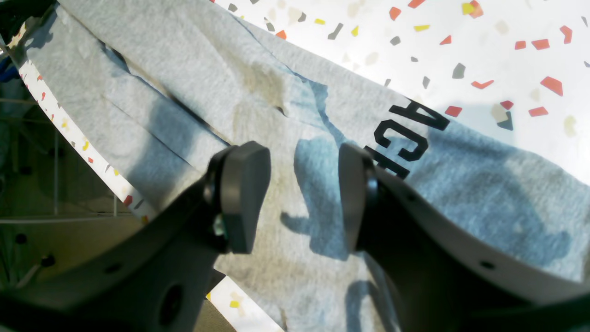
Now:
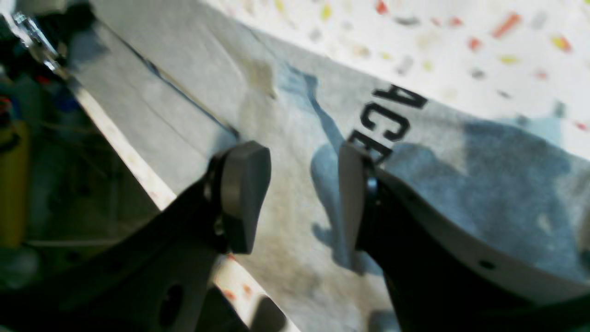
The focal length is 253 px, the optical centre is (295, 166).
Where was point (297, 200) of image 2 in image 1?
hidden
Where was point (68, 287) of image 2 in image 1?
on the gripper
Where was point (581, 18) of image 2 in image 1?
out of view
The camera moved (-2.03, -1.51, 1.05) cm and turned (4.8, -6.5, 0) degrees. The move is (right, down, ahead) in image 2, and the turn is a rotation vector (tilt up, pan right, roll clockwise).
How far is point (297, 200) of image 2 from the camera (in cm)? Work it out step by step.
Match in image 1: hidden, so can't triangulate
Depth ≈ 21.6 cm
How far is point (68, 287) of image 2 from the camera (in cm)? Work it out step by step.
Match in image 1: it moves with the camera, so can't triangulate
Depth ≈ 4.7 cm
